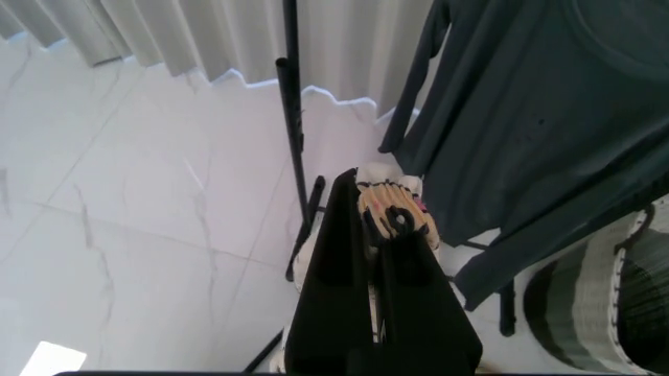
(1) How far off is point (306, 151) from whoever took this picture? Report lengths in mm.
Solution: Around 1389 mm
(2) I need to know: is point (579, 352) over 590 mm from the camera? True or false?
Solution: True
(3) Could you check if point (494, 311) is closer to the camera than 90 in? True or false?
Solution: True
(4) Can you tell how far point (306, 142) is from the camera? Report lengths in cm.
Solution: Around 141.0 cm
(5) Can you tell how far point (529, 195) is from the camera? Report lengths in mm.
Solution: Around 543 mm
